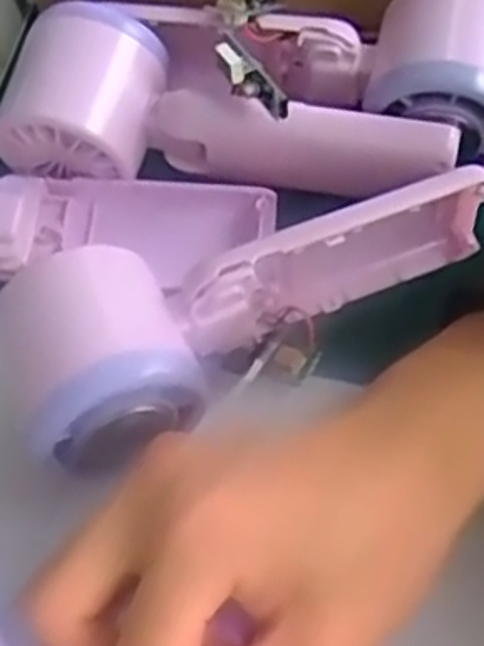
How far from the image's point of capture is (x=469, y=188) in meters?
0.328

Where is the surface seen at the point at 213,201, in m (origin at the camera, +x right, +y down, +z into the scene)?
(-0.010, -0.044, 0.371)

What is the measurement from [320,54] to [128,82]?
0.233 ft

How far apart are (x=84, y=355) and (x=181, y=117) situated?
0.096 m

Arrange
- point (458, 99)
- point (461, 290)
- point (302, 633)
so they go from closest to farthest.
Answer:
1. point (302, 633)
2. point (461, 290)
3. point (458, 99)

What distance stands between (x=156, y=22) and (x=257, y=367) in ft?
0.454

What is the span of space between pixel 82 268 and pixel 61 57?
8.8 cm

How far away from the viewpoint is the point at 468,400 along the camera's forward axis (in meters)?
0.283

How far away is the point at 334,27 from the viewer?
368mm

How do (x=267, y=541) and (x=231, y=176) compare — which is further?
(x=231, y=176)

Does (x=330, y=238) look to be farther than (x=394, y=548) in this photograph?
Yes

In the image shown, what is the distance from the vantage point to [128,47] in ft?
1.200

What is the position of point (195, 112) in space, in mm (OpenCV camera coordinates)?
(-16, -73, 355)

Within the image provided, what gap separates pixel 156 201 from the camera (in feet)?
1.224

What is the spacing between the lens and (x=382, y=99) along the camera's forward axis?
35.5cm

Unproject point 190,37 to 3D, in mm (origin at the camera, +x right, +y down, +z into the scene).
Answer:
(-20, -110, 390)

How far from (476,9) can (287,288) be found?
127 millimetres

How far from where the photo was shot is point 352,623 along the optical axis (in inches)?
9.76

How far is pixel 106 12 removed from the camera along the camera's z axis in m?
0.368

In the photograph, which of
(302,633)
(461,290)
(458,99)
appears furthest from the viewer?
(458,99)

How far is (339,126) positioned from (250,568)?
6.53 inches

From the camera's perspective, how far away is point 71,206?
1.227 feet

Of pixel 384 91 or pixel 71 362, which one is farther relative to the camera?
pixel 384 91
